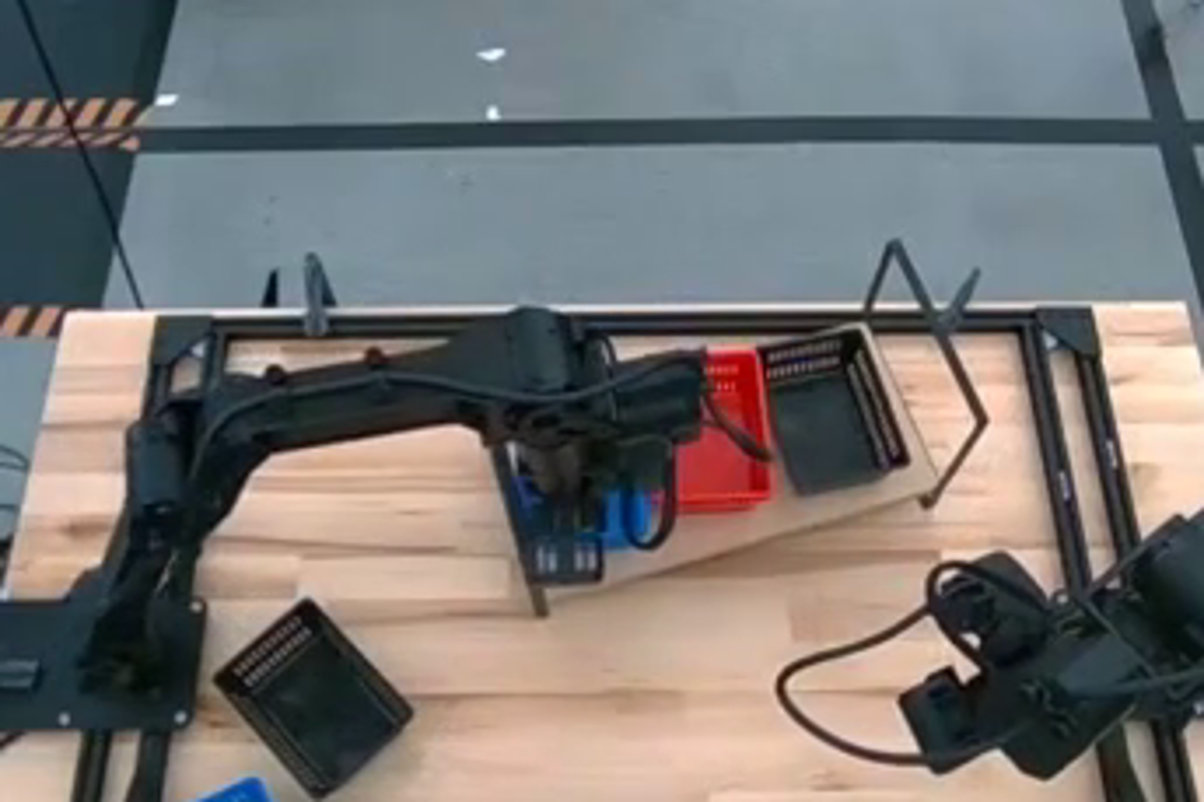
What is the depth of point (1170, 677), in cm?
60.1
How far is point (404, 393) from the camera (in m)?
0.684
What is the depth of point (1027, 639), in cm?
69.3
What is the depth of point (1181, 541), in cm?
59.3
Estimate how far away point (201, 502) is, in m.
0.699
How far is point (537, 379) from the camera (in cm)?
67.8
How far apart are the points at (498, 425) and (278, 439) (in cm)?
13.5
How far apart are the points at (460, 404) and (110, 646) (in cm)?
41.3
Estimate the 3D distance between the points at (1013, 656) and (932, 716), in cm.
7.0
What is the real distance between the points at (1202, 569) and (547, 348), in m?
0.388
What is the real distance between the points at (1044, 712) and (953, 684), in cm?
10.4
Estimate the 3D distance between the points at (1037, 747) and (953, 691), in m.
0.093
